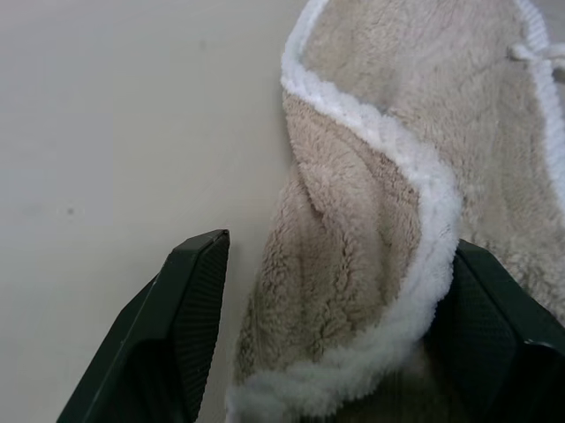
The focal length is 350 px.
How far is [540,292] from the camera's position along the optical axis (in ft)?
0.266

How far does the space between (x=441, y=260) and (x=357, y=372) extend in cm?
2.8

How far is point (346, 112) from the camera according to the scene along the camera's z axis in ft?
0.313

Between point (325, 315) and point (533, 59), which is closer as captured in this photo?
point (325, 315)

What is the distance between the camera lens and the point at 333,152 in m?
0.094

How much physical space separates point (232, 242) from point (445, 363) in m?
0.064

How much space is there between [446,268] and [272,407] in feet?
0.146

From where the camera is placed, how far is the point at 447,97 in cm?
10.3

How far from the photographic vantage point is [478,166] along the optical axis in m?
0.097

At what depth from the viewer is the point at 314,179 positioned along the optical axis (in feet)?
0.304

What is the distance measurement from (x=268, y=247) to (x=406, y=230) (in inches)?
1.39

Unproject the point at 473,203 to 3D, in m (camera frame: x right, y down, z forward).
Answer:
(0.052, -0.003, 0.093)

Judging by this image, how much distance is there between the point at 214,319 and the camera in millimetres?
78

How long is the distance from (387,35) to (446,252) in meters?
0.086

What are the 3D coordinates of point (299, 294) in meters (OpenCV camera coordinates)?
(0.004, 0.020, 0.083)

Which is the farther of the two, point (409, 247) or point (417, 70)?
point (417, 70)

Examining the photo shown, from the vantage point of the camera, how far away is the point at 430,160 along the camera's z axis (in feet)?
0.267

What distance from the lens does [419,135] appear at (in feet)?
0.318

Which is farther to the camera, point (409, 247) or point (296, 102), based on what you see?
point (296, 102)

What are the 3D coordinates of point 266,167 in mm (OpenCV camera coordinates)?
(-6, -15, 118)

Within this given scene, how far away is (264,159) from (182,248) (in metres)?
0.051
